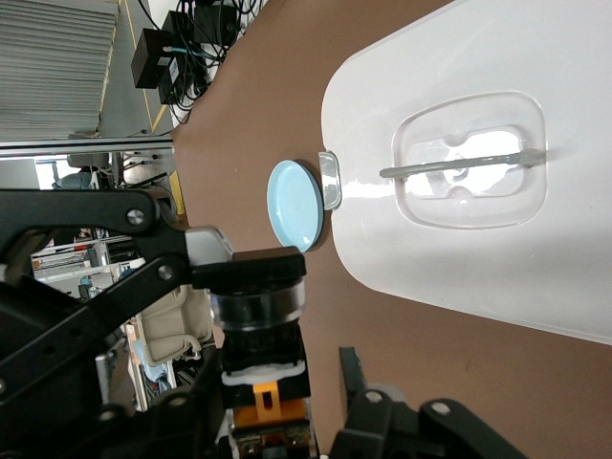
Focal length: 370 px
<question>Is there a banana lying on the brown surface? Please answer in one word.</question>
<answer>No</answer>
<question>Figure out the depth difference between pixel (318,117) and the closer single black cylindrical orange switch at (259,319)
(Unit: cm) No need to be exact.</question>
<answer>52 centimetres.</answer>
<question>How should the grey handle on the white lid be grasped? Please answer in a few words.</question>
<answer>Across its narrow width, near the middle.</answer>
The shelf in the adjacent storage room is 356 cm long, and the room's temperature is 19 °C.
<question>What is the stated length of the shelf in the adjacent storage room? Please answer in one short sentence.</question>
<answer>The shelf is 356 cm long.</answer>
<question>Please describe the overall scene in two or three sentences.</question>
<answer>A black robotic mechanism with an orange part extends over a brown surface. On the surface are a small light blue round object and a large white lid-like object with a grey handle. Black boxes with tangled cables and a cluttered work area are visible in the background.</answer>
